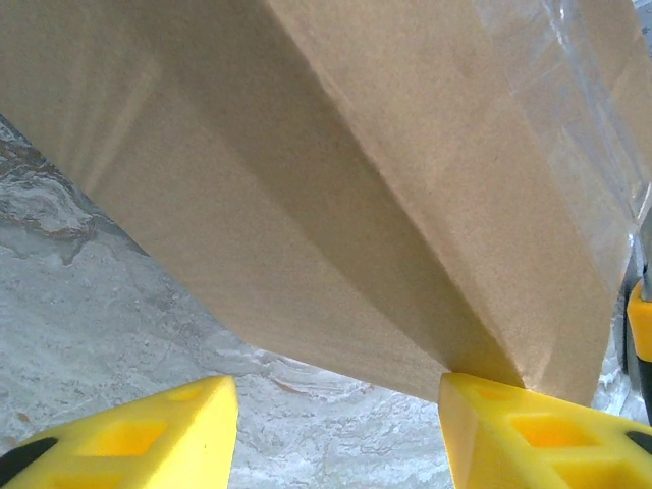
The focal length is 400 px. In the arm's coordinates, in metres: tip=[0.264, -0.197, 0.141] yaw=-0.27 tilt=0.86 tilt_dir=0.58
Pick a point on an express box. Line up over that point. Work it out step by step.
Express box: at (336, 183)
Spot straight below the gripper: (178, 349)
Offset right in the picture ≈ -0.022 m, ignoring height (the point only appears right of the landing spot because of the viewpoint)
Offset up in the picture ≈ 0.039 m
Picture right, in the arm's axes = (cos(yaw), sin(yaw)) = (cos(-0.27), sin(-0.27)) = (0.964, -0.267)
Picture up, in the arm's axes = (-sin(yaw), cos(yaw)) = (0.267, 0.964)
Move = offset right × picture right + offset up × picture up = -0.022 × (0.964, -0.267) + 0.039 × (0.267, 0.964) = (-0.011, 0.043) m
New position = tip + move = (0.264, -0.197) + (-0.011, 0.043) = (0.253, -0.154) m
Length of the move = √((-0.011)² + 0.043²) = 0.044 m
Lined up before the move (within 0.02 m)? 0.044 ≥ 0.02, so no
